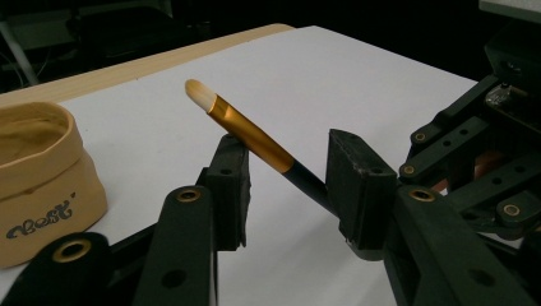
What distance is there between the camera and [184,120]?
0.309 metres

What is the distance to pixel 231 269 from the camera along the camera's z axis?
0.189 m

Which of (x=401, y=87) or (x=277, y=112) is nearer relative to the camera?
(x=277, y=112)

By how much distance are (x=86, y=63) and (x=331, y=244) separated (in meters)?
1.383

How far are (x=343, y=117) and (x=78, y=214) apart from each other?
10.98 inches

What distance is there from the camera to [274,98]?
356 millimetres

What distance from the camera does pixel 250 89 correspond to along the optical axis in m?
0.369

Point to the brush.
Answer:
(255, 137)

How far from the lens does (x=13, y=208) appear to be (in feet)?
0.507

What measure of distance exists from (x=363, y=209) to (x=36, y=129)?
0.736 ft

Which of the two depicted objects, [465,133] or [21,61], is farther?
[21,61]

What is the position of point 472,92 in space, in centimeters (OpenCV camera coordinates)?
(11.3, -3.4, 15.4)

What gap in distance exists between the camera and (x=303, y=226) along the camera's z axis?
0.717 feet

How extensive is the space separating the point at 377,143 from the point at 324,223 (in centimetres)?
12.8

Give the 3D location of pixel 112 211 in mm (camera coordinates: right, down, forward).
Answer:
(-123, 45, 216)

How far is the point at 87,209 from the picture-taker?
0.628ft

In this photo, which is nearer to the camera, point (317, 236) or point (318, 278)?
point (318, 278)

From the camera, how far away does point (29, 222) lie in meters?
0.164
